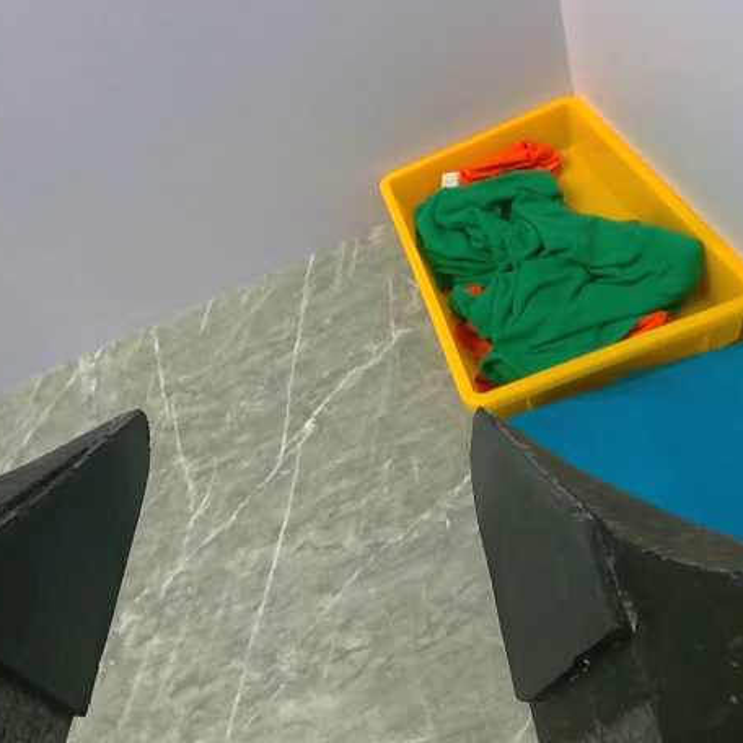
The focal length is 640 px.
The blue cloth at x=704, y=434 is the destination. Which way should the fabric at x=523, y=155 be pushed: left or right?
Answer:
Right.
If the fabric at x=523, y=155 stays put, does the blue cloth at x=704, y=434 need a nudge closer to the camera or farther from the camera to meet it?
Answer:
Farther.
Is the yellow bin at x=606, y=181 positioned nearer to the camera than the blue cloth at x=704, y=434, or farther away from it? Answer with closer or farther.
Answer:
Farther.
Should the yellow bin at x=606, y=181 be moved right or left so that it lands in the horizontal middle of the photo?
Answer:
Left.
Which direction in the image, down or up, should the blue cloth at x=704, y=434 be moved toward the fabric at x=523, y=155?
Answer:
Up.
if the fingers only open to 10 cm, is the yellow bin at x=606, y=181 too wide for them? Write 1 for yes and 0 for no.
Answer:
1
